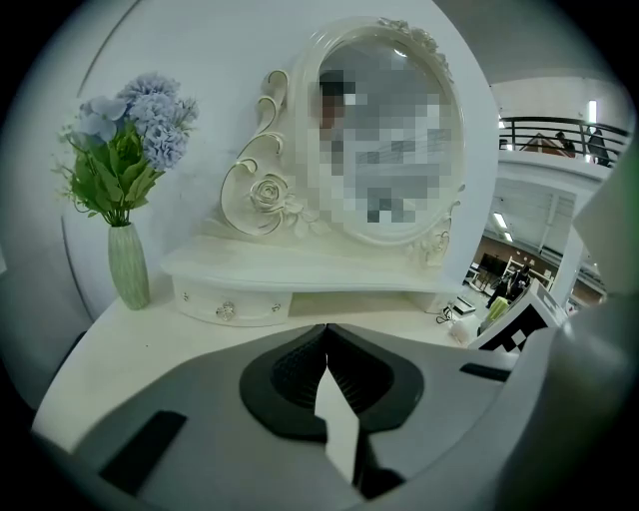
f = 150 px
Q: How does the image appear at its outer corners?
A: Dark, with heavy vignetting.
Q: What's the range from the camera to point (422, 347), in cm? Answer in JSON.
A: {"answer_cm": 6.6}
Q: Farther one, point (344, 237) or point (253, 237)? Answer in JSON.
A: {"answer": "point (344, 237)"}
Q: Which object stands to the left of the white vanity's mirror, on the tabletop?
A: A pale green vase of flowers.
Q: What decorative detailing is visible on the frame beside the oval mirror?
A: The frame has carved scrollwork with a rose-like flower.
Q: Give the depth of point (301, 189) relative to the camera. Report lengths in cm. Answer in JSON.
A: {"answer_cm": 26.4}
Q: I want to know how far the small drawer located at (231, 303) is from the camera. Report lengths in cm. Answer in JSON.
A: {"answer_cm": 17.5}
